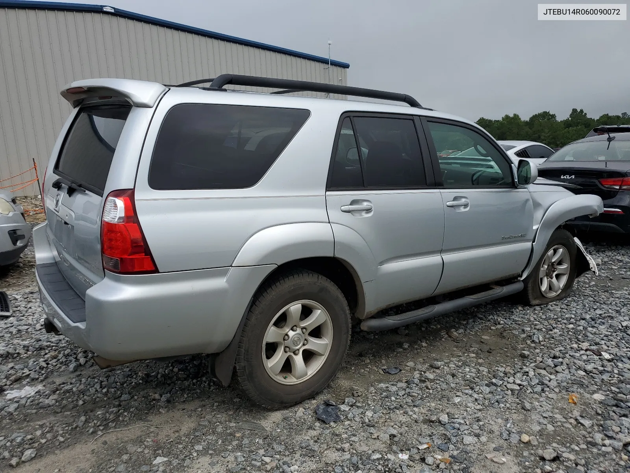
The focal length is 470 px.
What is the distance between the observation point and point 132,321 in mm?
2244

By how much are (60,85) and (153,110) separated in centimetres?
1127

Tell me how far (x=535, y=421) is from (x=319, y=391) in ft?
4.23

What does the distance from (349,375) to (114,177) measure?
2.03 m

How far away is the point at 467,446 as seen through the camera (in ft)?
8.25

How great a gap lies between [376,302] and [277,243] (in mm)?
958

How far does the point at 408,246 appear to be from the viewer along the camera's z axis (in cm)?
321

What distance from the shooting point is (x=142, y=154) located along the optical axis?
2.29m

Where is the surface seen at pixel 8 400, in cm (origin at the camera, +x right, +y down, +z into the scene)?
(-195, 104, 297)

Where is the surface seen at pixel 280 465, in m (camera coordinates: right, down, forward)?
(-0.18, 1.17, 2.38)

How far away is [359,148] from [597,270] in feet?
10.9

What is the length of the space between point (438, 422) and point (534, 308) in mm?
2352

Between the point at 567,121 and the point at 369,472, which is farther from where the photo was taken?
the point at 567,121

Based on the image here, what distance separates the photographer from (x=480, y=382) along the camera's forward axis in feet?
10.5

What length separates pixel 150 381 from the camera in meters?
3.21

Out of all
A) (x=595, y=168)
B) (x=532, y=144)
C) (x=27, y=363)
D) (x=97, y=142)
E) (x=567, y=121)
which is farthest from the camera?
(x=567, y=121)

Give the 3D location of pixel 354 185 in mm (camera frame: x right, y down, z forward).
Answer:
(258, -329, 3012)

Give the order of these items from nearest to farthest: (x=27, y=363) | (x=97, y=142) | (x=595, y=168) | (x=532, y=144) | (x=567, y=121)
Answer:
(x=97, y=142)
(x=27, y=363)
(x=595, y=168)
(x=532, y=144)
(x=567, y=121)

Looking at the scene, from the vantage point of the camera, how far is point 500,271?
3984mm

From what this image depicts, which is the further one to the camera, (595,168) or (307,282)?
(595,168)

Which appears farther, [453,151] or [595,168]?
[595,168]

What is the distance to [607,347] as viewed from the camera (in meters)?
3.70

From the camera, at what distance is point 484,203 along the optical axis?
3725 mm
